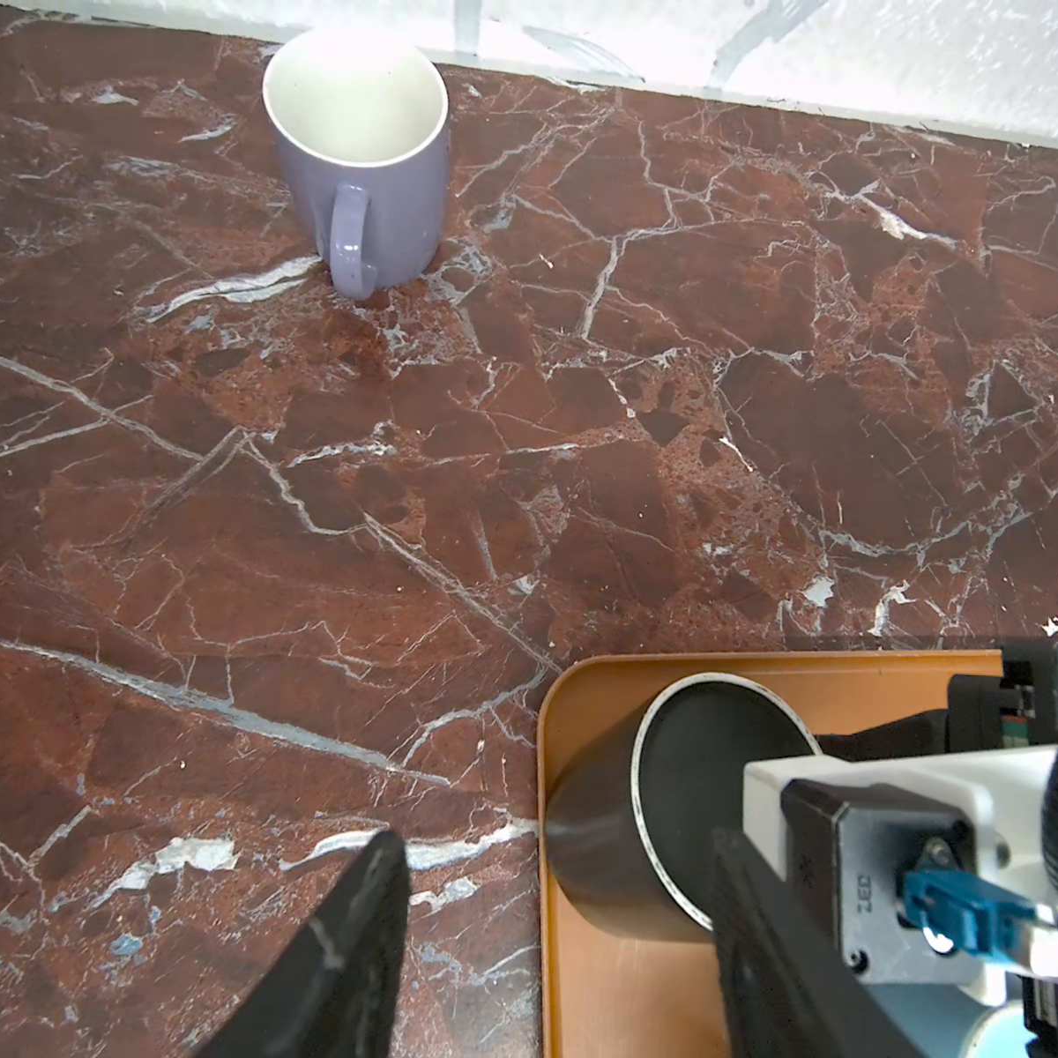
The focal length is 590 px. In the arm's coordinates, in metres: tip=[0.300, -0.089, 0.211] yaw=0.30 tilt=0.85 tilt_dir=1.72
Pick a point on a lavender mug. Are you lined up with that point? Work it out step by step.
Lavender mug: pixel (353, 93)
Spot straight below the gripper: (477, 808)
Offset right in the image ≈ -0.087 m
Offset up in the image ≈ 0.335 m
Image right, in the arm's axes = (cos(yaw), sin(yaw)) = (cos(0.30), sin(0.30)) = (0.955, 0.296)
Image up, in the arm's axes = (-sin(yaw), cos(yaw)) = (-0.296, 0.955)
Move = offset right × image right + offset up × image up = -0.087 × (0.955, 0.296) + 0.335 × (-0.296, 0.955) = (-0.182, 0.294) m
New position = tip + move = (0.300, -0.089) + (-0.182, 0.294) = (0.118, 0.205) m
Distance to move = √((-0.182)² + 0.294²) = 0.346 m
Lined up (within 0.02 m)? 0.346 ≥ 0.02, so no
